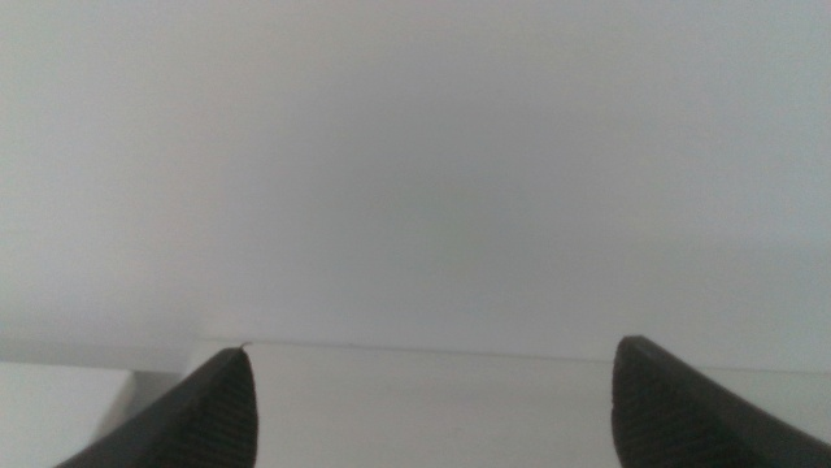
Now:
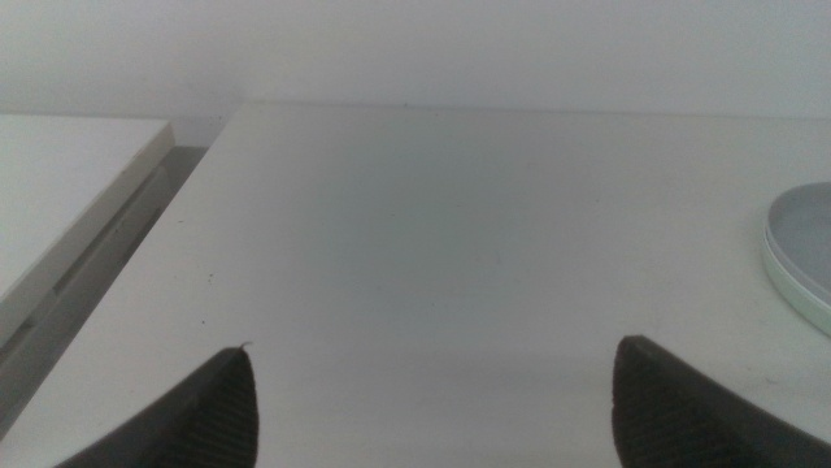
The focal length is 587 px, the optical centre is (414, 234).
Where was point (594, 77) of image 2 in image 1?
[504, 327]
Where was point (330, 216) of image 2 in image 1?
out of view
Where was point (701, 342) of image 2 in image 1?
out of view
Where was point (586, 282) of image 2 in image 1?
out of view
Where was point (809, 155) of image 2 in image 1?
hidden
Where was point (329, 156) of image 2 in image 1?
[268, 417]
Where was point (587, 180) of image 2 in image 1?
[493, 447]
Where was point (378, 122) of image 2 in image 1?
[316, 367]
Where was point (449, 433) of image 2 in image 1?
out of view
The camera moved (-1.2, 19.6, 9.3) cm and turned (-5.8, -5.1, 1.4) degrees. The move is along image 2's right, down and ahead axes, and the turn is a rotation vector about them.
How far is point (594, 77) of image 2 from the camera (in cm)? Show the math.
In image 1: (504, 327)
Lens distortion: small
Corrected for the turn = (504, 327) rotated by (5.8, 5.1, -1.4) degrees = (559, 265)
Disparity in y = 265 - 77 = 188 px
Pixels from centre = 265 - 234 = 31 px
Depth = (focal length * move down - pixels from centre * move ahead) / disparity = (587 * 19.6 - 31 * 9.3) / 188 = (11505.2 - 288.3) / 188 = 11216.9 / 188 = 59.7 cm
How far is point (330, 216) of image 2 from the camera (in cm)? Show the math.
In image 1: out of view, so can't triangulate
Estimated depth: about 44.6 cm
